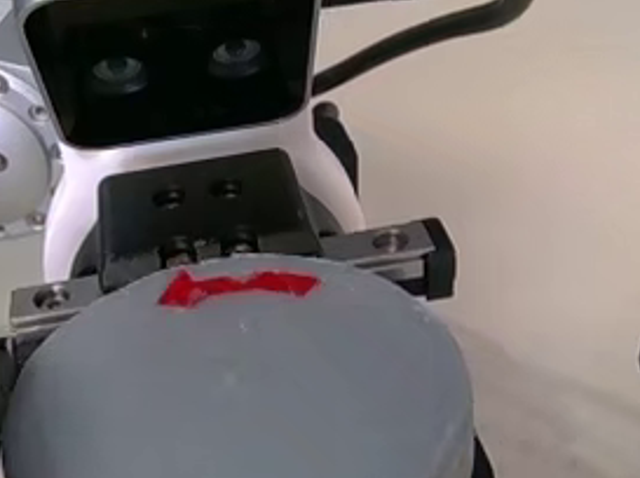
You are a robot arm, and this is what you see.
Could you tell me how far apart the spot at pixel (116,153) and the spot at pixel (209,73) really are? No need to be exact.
3 cm
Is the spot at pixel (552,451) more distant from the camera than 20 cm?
yes
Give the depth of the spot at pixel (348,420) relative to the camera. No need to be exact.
Approximately 9 cm.
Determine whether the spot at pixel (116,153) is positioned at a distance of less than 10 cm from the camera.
no
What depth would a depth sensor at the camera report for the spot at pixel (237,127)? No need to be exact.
Close to 16 cm.
